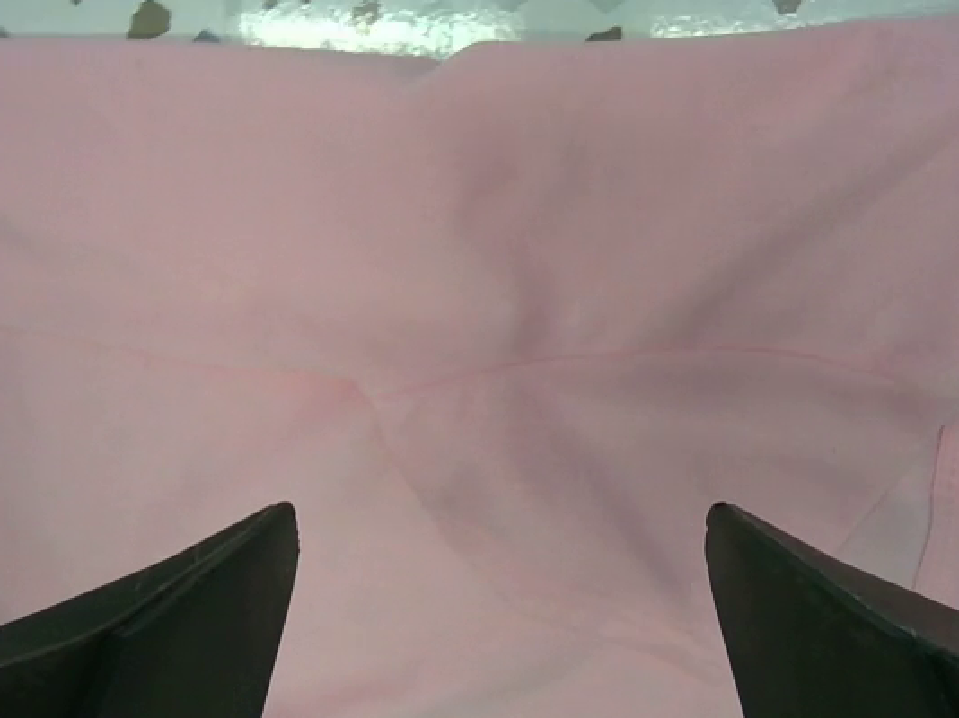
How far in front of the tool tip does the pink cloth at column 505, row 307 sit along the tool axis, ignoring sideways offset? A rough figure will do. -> That'd be 10 centimeters.
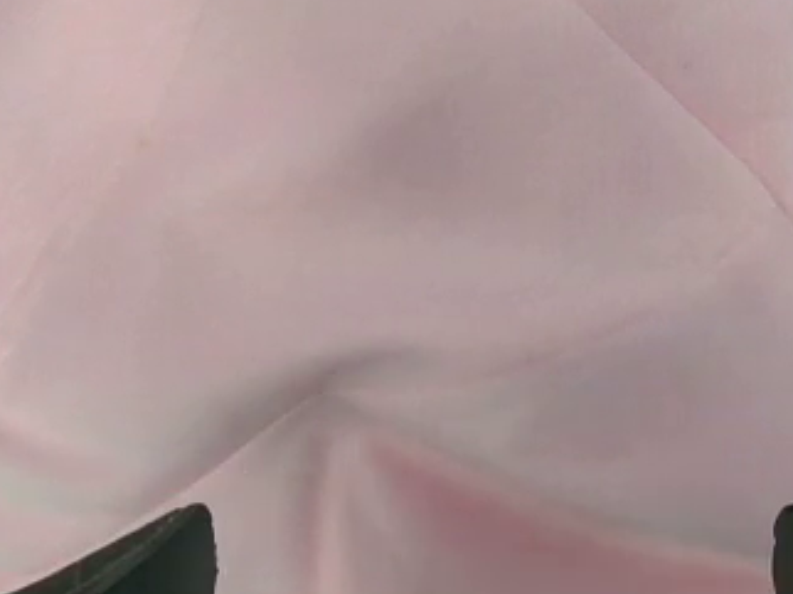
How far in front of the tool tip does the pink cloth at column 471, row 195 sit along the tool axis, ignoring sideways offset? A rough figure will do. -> That'd be 8 centimeters.
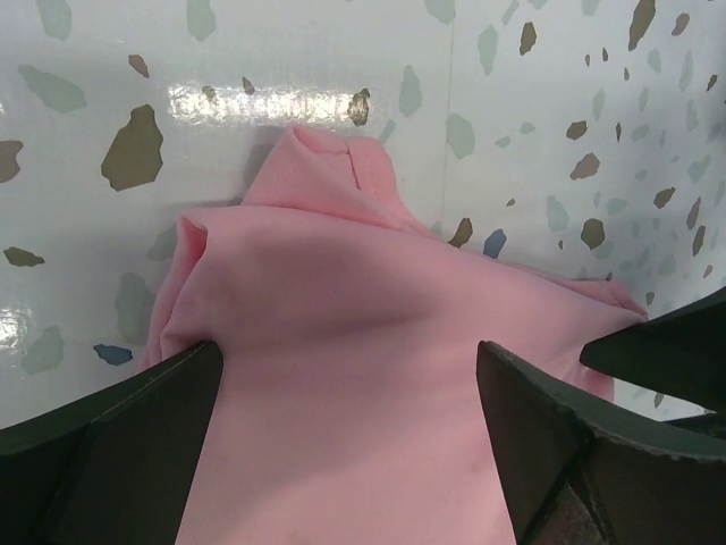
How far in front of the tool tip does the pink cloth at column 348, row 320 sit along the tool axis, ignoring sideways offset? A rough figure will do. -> That'd be 1 centimeter.
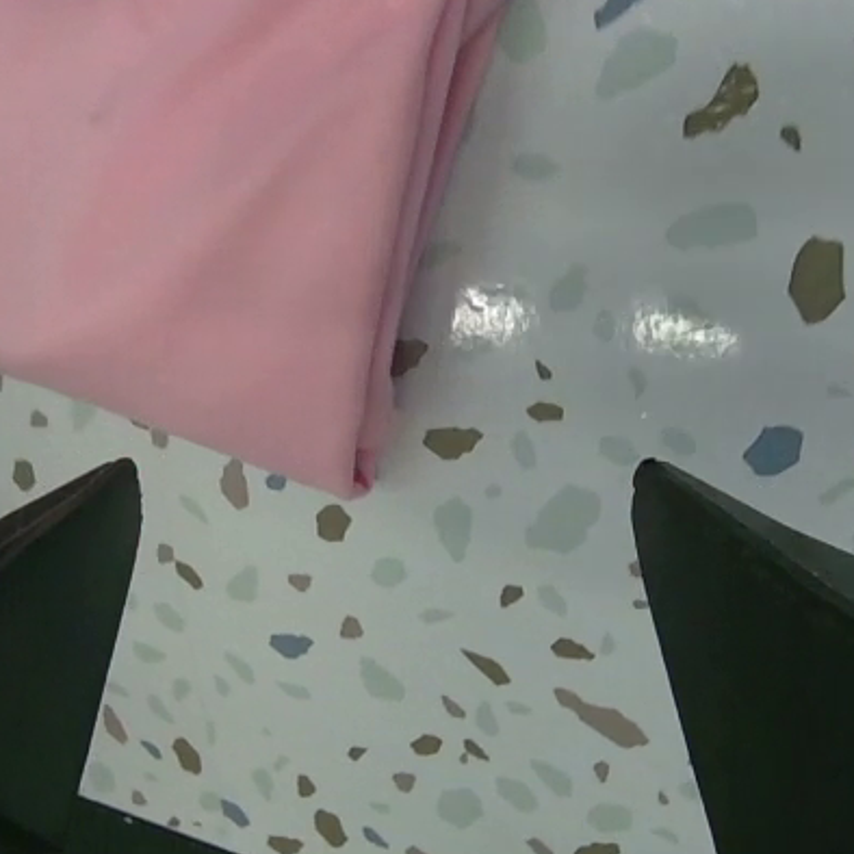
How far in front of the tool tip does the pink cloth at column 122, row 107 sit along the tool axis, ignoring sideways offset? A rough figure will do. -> That'd be 13 centimeters.
